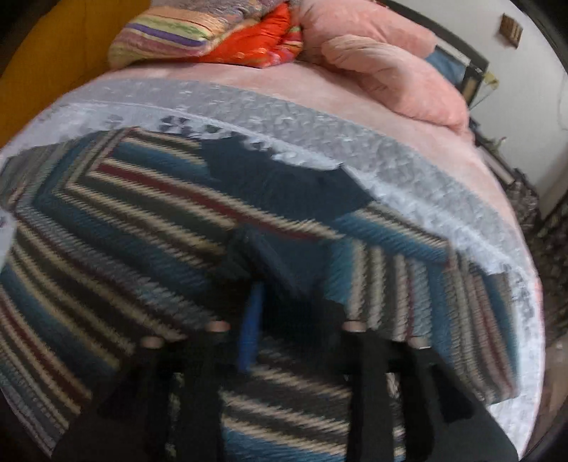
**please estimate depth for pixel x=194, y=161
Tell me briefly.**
The distance between the lens and pixel x=194, y=161 is 18.2cm.

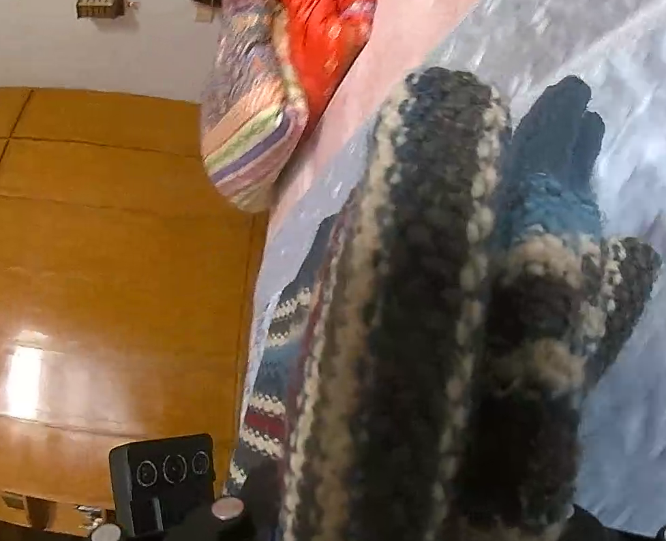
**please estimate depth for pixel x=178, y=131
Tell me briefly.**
The distance between the lens and pixel x=178, y=131 is 228.5cm.

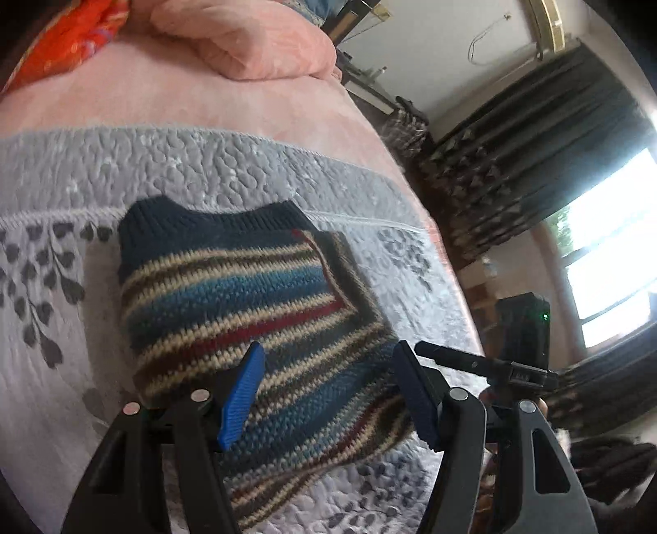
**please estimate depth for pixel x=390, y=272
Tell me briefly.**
The distance between the lens and pixel x=390, y=272 is 42.2cm.

